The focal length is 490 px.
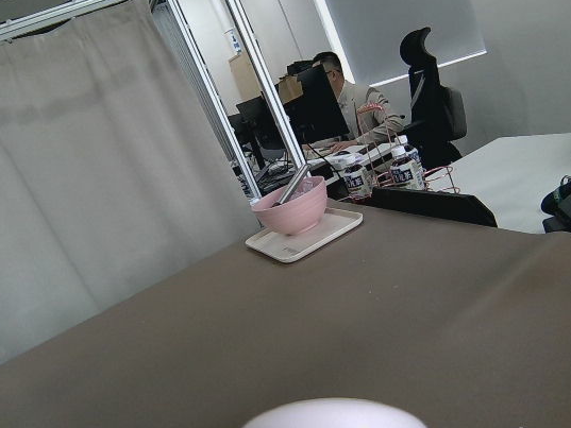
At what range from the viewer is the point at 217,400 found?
671mm

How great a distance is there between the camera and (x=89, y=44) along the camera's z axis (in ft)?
5.867

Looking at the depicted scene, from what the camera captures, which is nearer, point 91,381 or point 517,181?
point 91,381

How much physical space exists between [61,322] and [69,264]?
0.209 meters

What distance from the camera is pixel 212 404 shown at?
67.1 cm

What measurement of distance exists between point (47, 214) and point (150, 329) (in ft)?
3.222

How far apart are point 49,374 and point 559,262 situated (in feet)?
3.160

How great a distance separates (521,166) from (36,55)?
5.404ft

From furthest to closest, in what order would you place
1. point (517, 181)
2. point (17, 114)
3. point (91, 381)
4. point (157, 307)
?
point (17, 114) → point (517, 181) → point (157, 307) → point (91, 381)

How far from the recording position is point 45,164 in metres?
1.767

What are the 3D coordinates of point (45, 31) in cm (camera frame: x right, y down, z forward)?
(-88.7, -67.6, 180.1)

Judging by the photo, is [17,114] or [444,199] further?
[17,114]

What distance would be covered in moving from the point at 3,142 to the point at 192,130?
0.663m

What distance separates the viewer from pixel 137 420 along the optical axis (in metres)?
0.709

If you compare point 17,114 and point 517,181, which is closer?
point 517,181

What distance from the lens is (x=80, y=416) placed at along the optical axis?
792 mm

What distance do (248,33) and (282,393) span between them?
101.4 centimetres

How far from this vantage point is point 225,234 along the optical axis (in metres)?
2.012

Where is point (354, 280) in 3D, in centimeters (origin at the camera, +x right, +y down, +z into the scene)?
(11.8, 11.4, 84.4)

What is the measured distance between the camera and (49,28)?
1.801 m

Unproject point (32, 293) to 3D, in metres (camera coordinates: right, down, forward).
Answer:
(-0.902, 0.284, 1.770)

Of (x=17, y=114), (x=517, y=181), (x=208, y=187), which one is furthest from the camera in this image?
(x=208, y=187)

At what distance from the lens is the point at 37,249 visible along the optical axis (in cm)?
177.0
